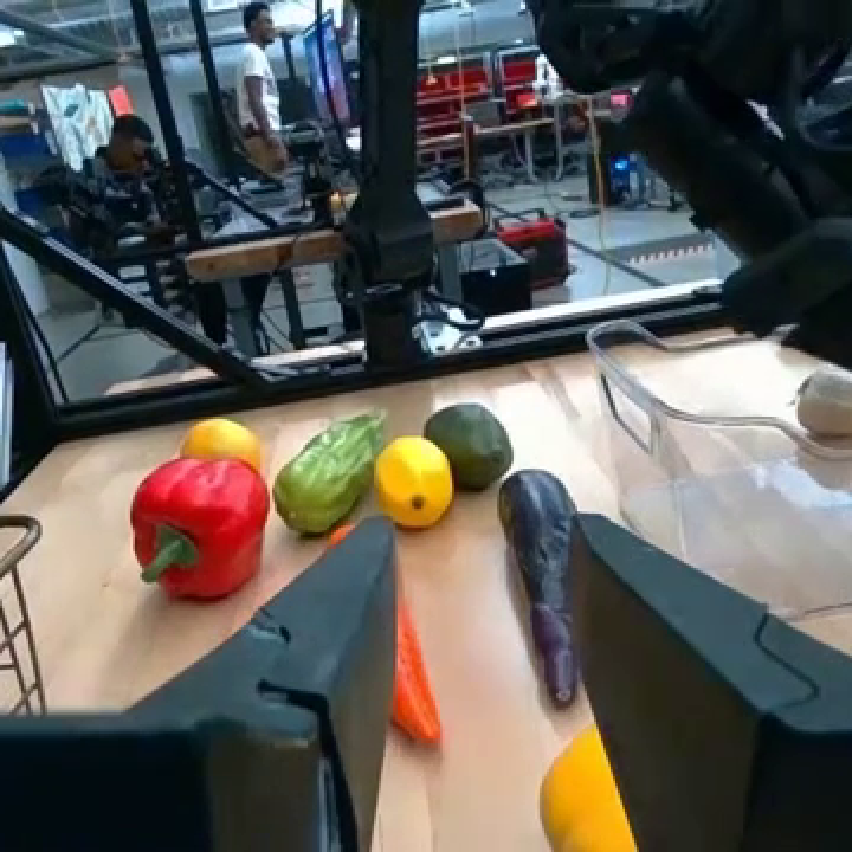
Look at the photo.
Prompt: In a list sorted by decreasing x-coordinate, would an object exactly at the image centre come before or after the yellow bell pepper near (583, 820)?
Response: after

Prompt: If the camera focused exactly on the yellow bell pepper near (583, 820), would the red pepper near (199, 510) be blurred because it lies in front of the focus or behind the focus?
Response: behind the focus

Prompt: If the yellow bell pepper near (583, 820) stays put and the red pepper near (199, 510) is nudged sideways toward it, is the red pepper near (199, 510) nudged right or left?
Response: right

